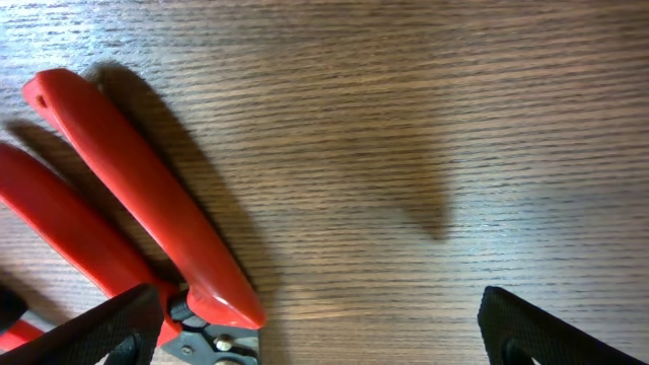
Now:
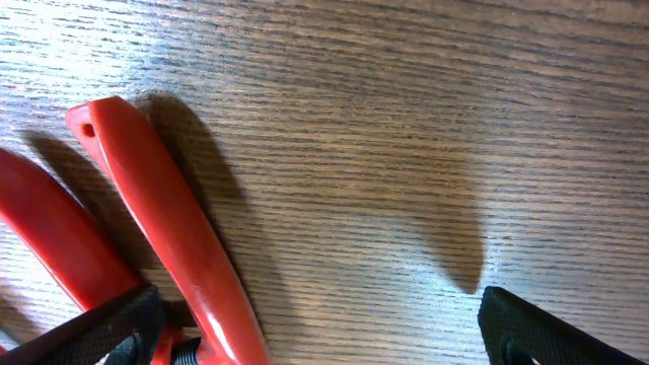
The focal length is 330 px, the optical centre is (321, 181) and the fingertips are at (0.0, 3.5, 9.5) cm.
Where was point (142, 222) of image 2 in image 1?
[117, 192]
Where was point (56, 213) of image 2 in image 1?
[38, 186]
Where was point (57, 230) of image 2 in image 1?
[40, 197]
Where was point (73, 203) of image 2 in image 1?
[53, 175]
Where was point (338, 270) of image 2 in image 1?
[302, 216]
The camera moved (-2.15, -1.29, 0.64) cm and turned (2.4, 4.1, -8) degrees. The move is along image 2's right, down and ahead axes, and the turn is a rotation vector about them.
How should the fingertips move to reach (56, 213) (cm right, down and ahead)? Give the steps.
In image 1: (38, 186)
Lens distortion: small
Corrected for the turn = (38, 186) rotated by (-2.4, -4.1, 8) degrees = (-4, 157)
Shift in x = -4 - 56 = -60 px
Pixels from centre = -4 - 321 = -325 px
Depth = (focal length * move right - pixels from centre * move ahead) / shift = (330 * (-2.15) - (-325) * 0.64) / (-60) = (-709.5 - (-208)) / (-60) = -501.5 / (-60) = 8.4 cm
Right of the camera = (x - centre x) * depth / focal length = (56 - 321) * 8.4 / 330 = -6.7 cm
Down from the camera = (y - centre y) * depth / focal length = (213 - 181) * 8.4 / 330 = 0.8 cm
From the fingertips = (right, down, depth) - fingertips = (-6.7, 0.8, 8.4) - (0.0, 3.5, 9.5) = (-6.7, -2.7, -1.1) cm
Between the fingers? no
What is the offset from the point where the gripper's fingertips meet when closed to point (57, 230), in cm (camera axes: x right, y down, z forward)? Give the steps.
In image 1: (40, 197)
Lens distortion: small
Corrected for the turn = (40, 197) rotated by (-2.4, -4.1, 8) degrees = (-4, 169)
Shift in x = -4 - 57 = -61 px
Pixels from centre = -4 - 321 = -325 px
Depth = (focal length * move right - pixels from centre * move ahead) / shift = (330 * (-2.15) - (-325) * 0.64) / (-61) = (-709.5 - (-208)) / (-61) = -501.5 / (-61) = 8.2 cm
Right of the camera = (x - centre x) * depth / focal length = (57 - 321) * 8.2 / 330 = -6.6 cm
Down from the camera = (y - centre y) * depth / focal length = (230 - 181) * 8.2 / 330 = 1.2 cm
From the fingertips = (right, down, depth) - fingertips = (-6.6, 1.2, 8.2) - (0.0, 3.5, 9.5) = (-6.6, -2.3, -1.3) cm
Between the fingers? no
